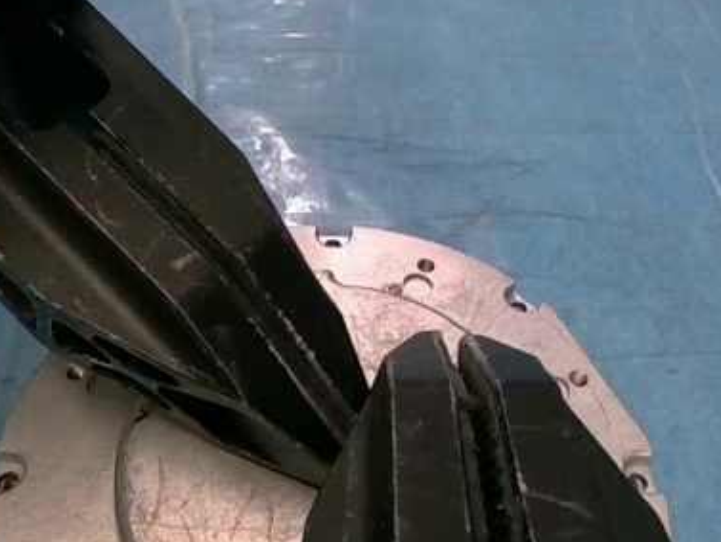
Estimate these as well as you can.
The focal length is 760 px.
Q: how far away is point [676, 144] from the camera in this shot
a. 216mm
b. 131mm
A: a
Q: how far away is point [603, 249] from the camera in this shot
a. 187mm
b. 323mm
A: a
Q: how far away is point [165, 129] from the camera in this shot
a. 186mm
b. 89mm
A: b
Q: how far away is point [341, 435] from the camera in this shot
a. 86mm
b. 193mm
c. 129mm
d. 57mm
A: a
Q: how far away is point [165, 539] from the camera in this shot
a. 322mm
b. 602mm
c. 172mm
d. 92mm
A: d
Q: how far away is point [442, 451] from the camera in this shot
a. 70mm
b. 32mm
A: a
Q: Could you estimate how far point [417, 60] is from the camera?
a. 399mm
b. 231mm
A: b
Q: How distant is point [442, 451] from point [603, 249]?
a. 286mm
b. 27mm
c. 59mm
d. 130mm
A: d
